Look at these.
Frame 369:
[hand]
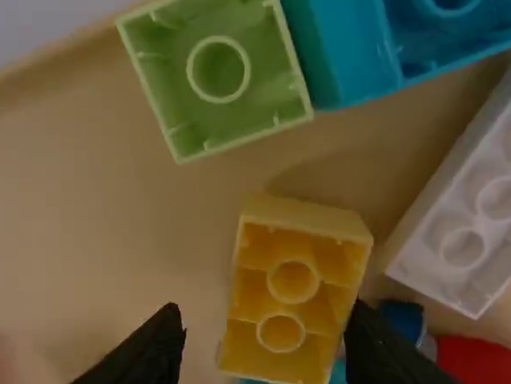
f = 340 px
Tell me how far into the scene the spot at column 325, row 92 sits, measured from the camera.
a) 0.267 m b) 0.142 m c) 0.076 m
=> c
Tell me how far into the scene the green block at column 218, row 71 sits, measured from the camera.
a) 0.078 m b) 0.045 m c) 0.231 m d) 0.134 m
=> a
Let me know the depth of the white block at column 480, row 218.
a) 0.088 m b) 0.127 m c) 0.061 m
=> a
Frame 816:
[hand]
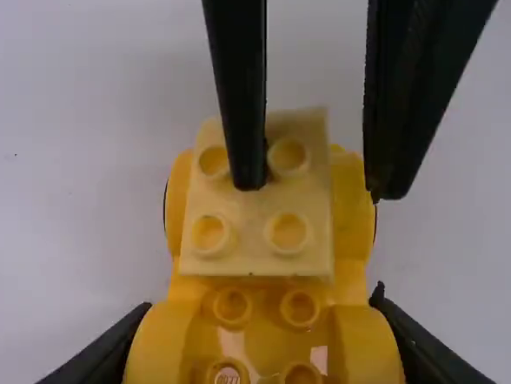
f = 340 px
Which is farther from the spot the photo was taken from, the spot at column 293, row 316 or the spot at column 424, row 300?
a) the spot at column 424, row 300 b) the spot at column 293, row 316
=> a
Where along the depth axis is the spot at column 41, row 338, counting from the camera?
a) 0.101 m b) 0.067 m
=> a
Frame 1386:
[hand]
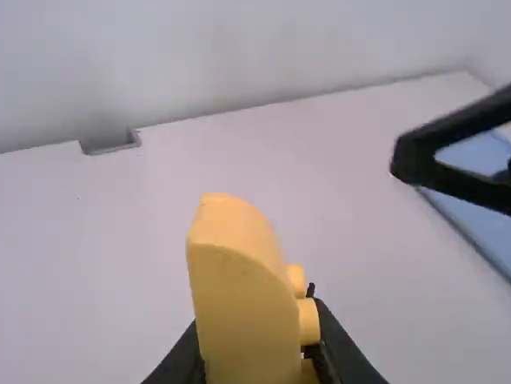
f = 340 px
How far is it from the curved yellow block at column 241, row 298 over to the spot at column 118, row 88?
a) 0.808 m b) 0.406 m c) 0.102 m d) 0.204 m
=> b
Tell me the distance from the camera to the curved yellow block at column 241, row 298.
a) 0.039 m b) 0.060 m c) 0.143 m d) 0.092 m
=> b
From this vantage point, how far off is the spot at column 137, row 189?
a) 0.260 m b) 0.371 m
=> b
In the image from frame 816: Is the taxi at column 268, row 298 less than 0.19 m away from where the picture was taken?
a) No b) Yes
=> b
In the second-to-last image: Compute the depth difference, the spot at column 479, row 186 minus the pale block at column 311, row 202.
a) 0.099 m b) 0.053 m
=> b
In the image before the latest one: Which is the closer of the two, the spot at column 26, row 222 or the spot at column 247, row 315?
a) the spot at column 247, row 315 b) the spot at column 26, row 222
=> a
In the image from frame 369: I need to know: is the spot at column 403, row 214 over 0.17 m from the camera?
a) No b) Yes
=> a
